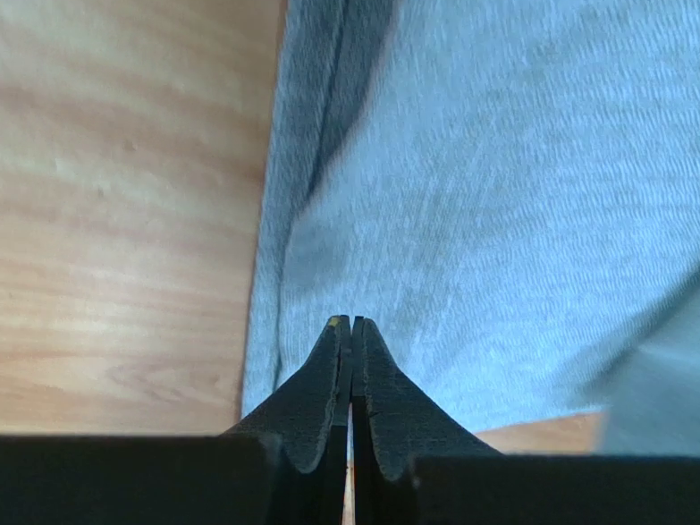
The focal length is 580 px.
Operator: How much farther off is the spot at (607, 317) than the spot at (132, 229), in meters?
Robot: 0.063 metres.
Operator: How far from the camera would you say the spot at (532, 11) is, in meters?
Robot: 0.107 metres.
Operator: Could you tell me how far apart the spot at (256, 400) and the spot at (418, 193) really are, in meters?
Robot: 0.099 metres.
